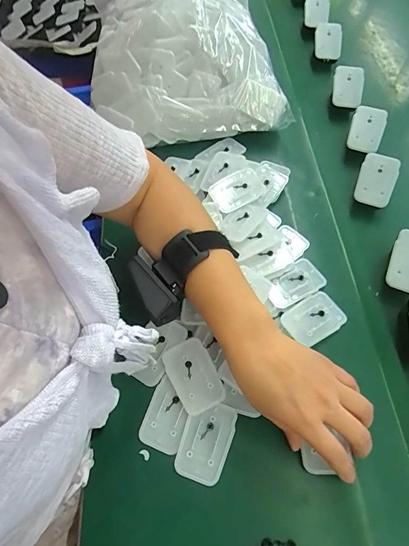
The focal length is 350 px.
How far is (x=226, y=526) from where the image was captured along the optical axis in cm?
30.5

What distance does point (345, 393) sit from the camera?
0.958 feet

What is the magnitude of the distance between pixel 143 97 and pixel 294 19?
1.216ft

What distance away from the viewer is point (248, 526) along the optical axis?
0.994 ft

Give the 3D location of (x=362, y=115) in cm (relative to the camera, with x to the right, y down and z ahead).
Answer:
(21.7, -21.6, 48.4)

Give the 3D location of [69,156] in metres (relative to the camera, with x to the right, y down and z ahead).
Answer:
(-0.101, -0.087, 0.264)

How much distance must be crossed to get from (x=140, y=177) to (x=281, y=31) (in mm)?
561

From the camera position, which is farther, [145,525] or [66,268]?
[145,525]

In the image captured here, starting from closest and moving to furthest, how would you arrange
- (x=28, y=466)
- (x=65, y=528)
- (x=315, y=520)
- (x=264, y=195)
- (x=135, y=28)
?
(x=28, y=466)
(x=315, y=520)
(x=65, y=528)
(x=264, y=195)
(x=135, y=28)

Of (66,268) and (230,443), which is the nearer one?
(66,268)

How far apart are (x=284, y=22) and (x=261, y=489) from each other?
2.525 feet

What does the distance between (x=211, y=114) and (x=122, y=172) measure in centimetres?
23.3

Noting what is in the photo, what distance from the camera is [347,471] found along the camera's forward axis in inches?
11.26

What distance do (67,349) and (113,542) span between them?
200mm

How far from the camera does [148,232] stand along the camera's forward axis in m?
0.337

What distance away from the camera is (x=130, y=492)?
12.62 inches

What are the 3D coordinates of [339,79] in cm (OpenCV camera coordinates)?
(19.8, -28.5, 51.9)

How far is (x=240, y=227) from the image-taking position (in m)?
0.419

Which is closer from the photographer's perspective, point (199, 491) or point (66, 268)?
point (66, 268)

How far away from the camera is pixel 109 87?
1.701 ft

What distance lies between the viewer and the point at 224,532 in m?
0.303

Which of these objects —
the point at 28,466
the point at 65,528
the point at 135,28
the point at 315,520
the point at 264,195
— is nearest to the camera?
the point at 28,466

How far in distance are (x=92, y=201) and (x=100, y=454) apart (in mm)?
237
